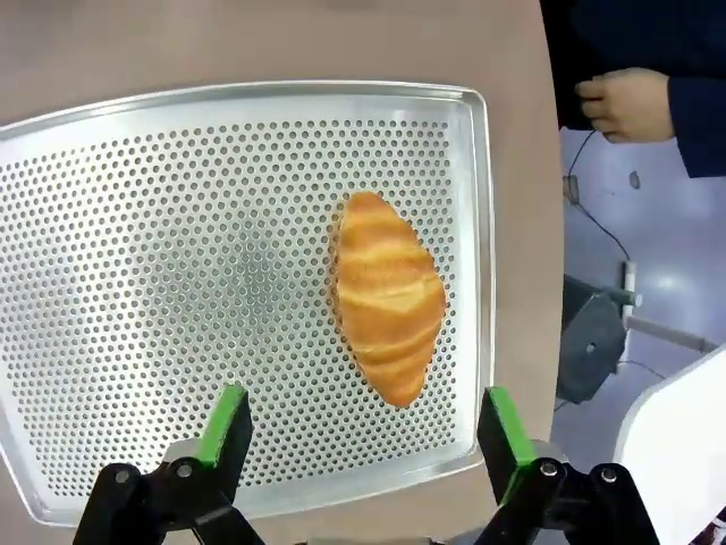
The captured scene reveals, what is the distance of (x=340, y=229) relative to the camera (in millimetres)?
251

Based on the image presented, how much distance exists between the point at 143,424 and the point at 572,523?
272mm

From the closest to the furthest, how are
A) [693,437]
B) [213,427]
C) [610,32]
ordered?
[213,427]
[610,32]
[693,437]

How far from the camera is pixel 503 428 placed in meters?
0.110

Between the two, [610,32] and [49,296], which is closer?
[49,296]

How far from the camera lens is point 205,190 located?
0.794 ft

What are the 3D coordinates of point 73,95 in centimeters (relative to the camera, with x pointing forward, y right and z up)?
(20.6, -19.5, 12.3)

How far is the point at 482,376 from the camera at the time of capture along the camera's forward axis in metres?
0.317

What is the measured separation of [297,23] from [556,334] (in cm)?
33.0

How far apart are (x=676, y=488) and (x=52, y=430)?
862 mm

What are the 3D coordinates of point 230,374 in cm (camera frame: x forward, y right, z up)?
(26.6, -9.1, -6.4)

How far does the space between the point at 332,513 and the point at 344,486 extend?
3.3 centimetres

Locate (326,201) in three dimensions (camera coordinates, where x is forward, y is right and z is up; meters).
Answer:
(0.265, -0.025, 0.052)

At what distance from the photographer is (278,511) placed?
27.8cm

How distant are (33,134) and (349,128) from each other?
22.3 centimetres

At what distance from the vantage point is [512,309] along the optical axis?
0.322 metres

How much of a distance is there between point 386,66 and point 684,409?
597mm

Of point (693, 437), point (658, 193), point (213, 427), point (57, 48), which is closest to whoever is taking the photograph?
point (213, 427)

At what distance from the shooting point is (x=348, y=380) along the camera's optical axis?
289 millimetres

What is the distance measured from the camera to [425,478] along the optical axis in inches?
12.29

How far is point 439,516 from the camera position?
339mm

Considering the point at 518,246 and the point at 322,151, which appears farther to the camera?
the point at 518,246

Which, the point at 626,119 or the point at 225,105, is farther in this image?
the point at 626,119
